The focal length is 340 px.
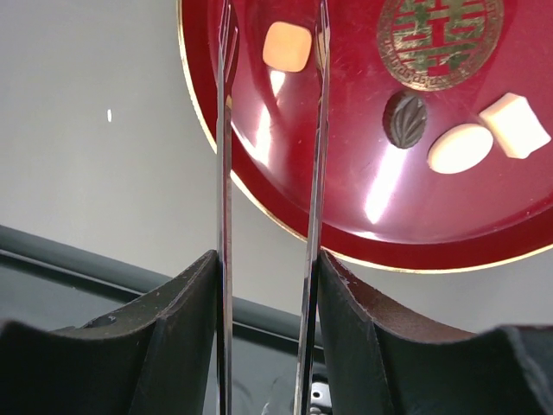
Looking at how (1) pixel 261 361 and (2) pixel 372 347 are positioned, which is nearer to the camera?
(2) pixel 372 347

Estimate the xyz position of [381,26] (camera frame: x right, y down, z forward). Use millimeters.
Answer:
(64, -111, 203)

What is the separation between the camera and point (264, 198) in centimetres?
23.0

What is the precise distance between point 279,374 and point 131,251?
0.169 m

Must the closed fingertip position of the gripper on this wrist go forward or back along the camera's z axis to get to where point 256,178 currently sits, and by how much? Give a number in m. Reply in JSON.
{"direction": "forward", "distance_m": 0.084}

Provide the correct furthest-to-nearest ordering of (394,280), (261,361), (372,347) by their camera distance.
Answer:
(261,361), (394,280), (372,347)

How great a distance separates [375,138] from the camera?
0.225m

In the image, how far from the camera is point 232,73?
22.2 cm

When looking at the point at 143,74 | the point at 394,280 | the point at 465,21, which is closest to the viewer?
the point at 465,21

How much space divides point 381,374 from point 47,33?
290 millimetres

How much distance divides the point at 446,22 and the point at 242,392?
33.0 cm

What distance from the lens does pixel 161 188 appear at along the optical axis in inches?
10.27

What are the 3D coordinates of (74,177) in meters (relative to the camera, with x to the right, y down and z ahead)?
(-0.160, -0.026, 0.267)

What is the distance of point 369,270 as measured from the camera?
262mm

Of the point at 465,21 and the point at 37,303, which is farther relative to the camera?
the point at 37,303

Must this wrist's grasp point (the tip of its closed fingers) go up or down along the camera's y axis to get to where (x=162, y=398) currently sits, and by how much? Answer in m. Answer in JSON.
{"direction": "down", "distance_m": 0.019}

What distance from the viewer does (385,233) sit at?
246 mm

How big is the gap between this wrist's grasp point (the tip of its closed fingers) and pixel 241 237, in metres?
0.119

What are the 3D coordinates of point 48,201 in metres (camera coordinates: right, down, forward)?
(-0.188, -0.008, 0.277)

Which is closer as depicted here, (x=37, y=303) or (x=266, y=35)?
(x=266, y=35)

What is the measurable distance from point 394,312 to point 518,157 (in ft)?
0.605

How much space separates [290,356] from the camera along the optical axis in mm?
297

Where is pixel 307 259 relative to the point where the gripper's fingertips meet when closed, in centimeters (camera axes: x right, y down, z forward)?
(2.5, 1.5, 9.1)

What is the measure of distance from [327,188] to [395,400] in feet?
0.612

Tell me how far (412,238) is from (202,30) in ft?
0.651

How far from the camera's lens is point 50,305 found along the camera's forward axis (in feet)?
1.016

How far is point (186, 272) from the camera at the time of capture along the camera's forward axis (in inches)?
4.42
